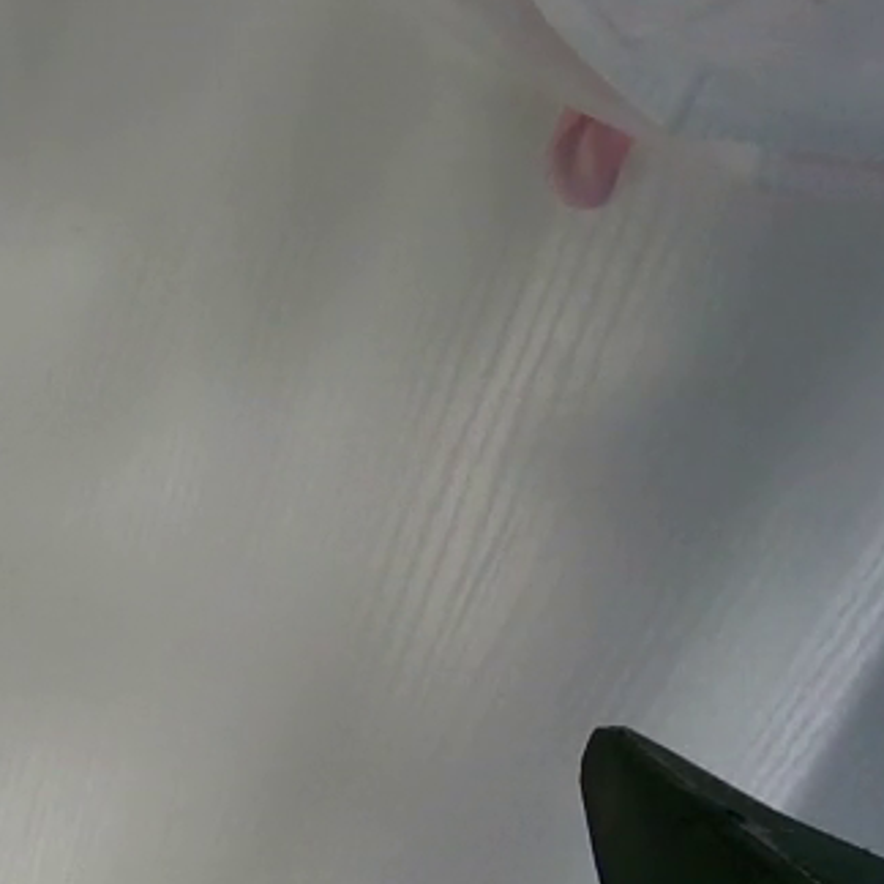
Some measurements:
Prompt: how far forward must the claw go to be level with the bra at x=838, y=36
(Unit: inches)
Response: 3.4

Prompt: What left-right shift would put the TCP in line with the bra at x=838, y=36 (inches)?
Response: right by 3.4

